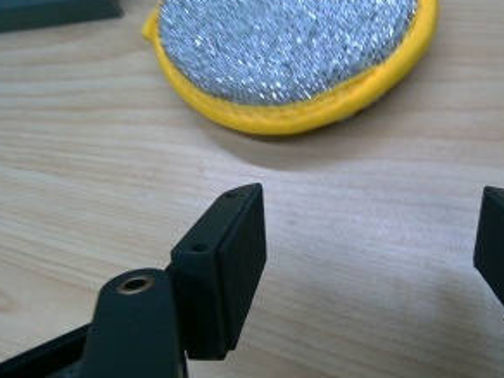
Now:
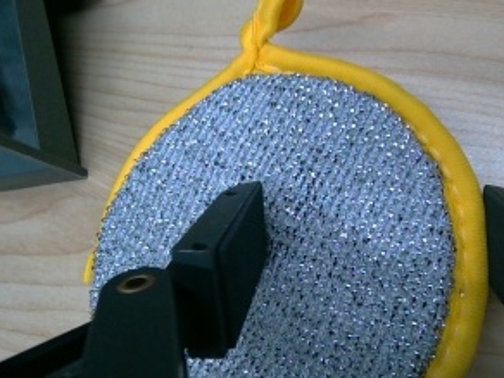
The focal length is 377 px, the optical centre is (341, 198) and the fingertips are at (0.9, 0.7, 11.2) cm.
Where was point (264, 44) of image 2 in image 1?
out of view
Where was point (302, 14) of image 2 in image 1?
out of view
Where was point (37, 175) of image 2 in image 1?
[85, 3]
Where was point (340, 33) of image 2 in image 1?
out of view
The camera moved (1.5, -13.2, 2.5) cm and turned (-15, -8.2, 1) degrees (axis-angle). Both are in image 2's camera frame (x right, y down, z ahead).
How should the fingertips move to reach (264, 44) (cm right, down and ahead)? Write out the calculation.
Match in image 1: out of view, so can't triangulate
Depth by eye ~ 11.0 cm
Right of the camera = (x - centre x) * depth / focal length = (264 - 341) * 11.0 / 377 = -2.2 cm
Down from the camera = (y - centre y) * depth / focal length = (44 - 198) * 11.0 / 377 = -4.5 cm
From the fingertips = (right, down, depth) - fingertips = (-2.2, -4.5, 11.0) - (0.9, 0.7, 11.2) = (-3.1, -5.2, -0.2) cm
Would the fingertips close on that exact spot? no
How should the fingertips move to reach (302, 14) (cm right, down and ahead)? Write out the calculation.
Match in image 1: out of view, so can't triangulate
Depth by eye ~ 14.8 cm
Right of the camera = (x - centre x) * depth / focal length = (302 - 341) * 14.8 / 377 = -1.5 cm
Down from the camera = (y - centre y) * depth / focal length = (14 - 198) * 14.8 / 377 = -7.2 cm
From the fingertips = (right, down, depth) - fingertips = (-1.5, -7.2, 14.8) - (0.9, 0.7, 11.2) = (-2.4, -7.9, 3.6) cm
Would the fingertips close on that exact spot? no
